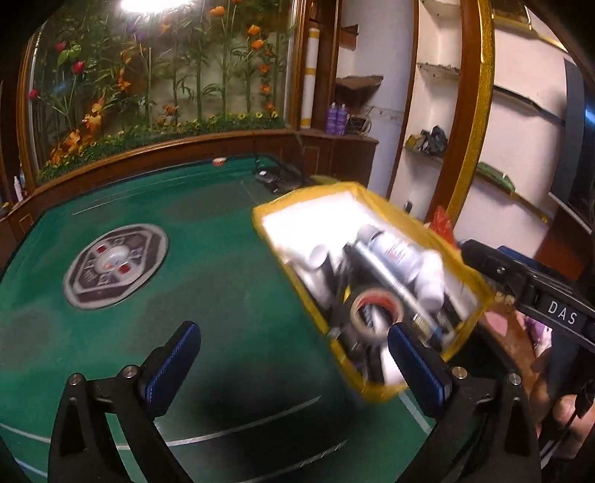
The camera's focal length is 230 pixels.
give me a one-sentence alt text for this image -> A gripper camera view of a tilted bin of assorted items above a green table, with a floral glass panel behind.
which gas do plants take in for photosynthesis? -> carbon dioxide
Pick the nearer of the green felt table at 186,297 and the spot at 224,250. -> the green felt table at 186,297
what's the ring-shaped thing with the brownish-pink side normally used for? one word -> Sticking
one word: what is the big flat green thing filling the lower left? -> Table
